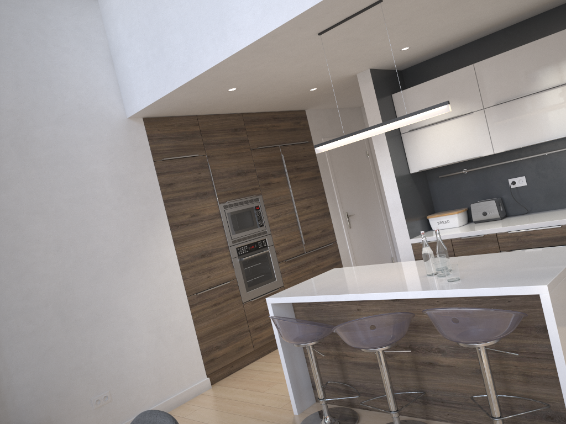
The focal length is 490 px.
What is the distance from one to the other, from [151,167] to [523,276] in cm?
313

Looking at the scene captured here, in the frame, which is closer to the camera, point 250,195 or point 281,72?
point 281,72

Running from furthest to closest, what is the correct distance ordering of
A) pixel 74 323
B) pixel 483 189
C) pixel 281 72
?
pixel 483 189, pixel 281 72, pixel 74 323

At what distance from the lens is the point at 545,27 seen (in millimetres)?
4078

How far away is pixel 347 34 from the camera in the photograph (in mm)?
3390

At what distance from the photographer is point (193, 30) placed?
3450 mm

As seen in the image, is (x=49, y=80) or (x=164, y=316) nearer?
(x=49, y=80)

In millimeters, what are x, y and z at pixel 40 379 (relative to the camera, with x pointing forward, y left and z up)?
(3452, 1707, -1178)

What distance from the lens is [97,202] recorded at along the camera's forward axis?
3.94m

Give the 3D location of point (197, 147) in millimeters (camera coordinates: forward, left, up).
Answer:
(4724, 828, 621)

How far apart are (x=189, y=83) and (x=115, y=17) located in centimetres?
107

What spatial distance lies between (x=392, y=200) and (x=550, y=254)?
205 centimetres

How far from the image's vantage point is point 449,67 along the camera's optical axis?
468 cm

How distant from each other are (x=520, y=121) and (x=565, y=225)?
36.8 inches

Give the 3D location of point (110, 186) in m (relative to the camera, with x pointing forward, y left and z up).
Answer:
(4.04, 1.42, 0.21)

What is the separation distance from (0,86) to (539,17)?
4.29 metres

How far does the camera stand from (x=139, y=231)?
416 cm

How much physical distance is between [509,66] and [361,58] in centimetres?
121

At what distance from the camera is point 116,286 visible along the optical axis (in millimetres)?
3943

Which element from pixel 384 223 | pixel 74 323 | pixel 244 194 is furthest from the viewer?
pixel 384 223

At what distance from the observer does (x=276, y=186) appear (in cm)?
541

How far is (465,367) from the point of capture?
2.71 m

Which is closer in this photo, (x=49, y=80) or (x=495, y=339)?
(x=495, y=339)
